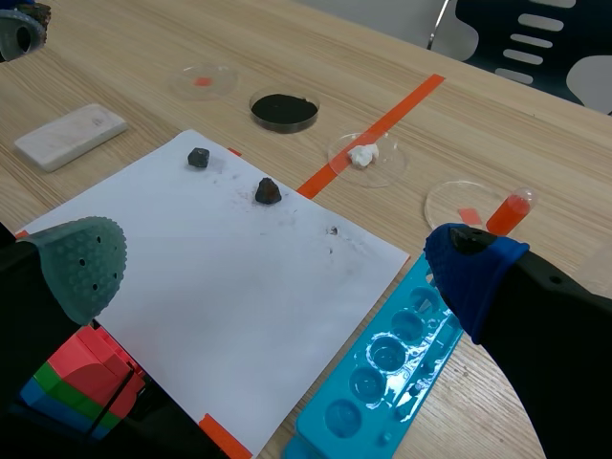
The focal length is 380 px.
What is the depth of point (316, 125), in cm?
46.1
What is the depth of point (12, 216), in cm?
35.1
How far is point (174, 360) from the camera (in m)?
0.275
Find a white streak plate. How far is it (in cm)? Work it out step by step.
Location: (72, 136)
Edges: (26, 159), (116, 114)
Size in the image = √((116 − 26)² + (159 − 114)²) = 101 px
Actual size ≈ 10.4 cm
Depth = focal length × actual size ÷ size in the image = 380 × 10.4 ÷ 101 = 39.1 cm
